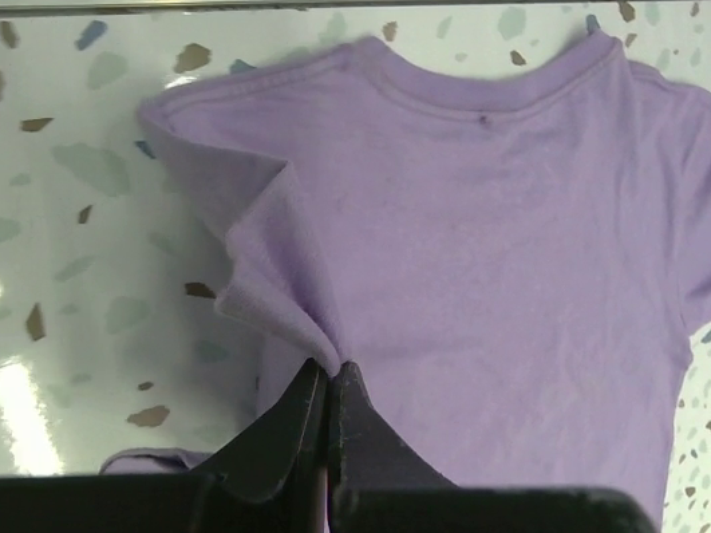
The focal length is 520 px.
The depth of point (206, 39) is 0.252 m.
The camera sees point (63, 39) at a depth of 0.227 m.
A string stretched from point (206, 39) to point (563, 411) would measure 0.371 m.
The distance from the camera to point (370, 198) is 0.306 m.
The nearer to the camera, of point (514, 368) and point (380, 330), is point (380, 330).
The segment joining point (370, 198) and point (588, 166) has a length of 0.181 m.
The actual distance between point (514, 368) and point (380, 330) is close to 0.125 m.
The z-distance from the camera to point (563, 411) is 0.420 m.
